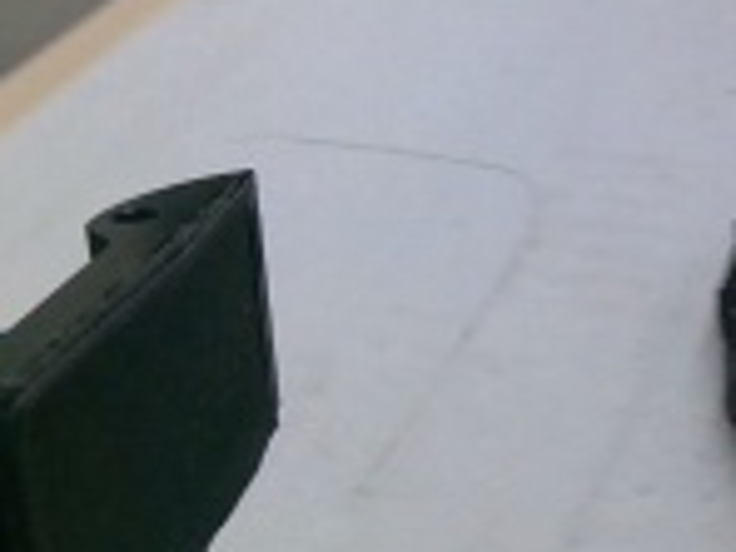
viewer distance to the surface at [624, 290] (mm):
299
viewer distance to the surface at [360, 52] (mm):
442
which farther the surface at [639, 335] or the surface at [101, 395]:
surface at [639, 335]
nearest pick (the surface at [305, 509], the surface at [549, 151]):
surface at [305, 509]
depth of the surface at [96, 370] (mm):
73
